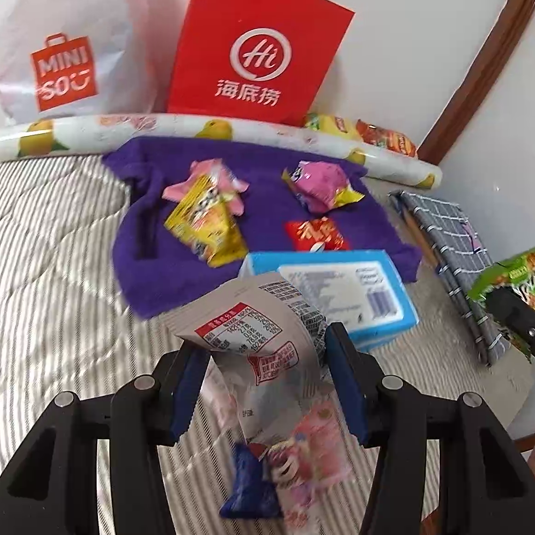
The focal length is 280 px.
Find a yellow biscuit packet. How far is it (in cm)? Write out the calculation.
Location: (202, 222)
Endpoints: (192, 250), (228, 209)
Span in the image = √((228 - 192)² + (250 - 209)²) = 55 px
Physical span ≈ 4.9 cm
Distance = focal length × physical span / span in the image = 280 × 4.9 / 55 = 24.9 cm
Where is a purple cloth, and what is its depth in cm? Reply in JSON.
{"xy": [158, 272], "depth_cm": 20.9}
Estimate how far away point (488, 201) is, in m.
0.558
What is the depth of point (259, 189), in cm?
36.9
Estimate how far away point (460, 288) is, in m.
0.358
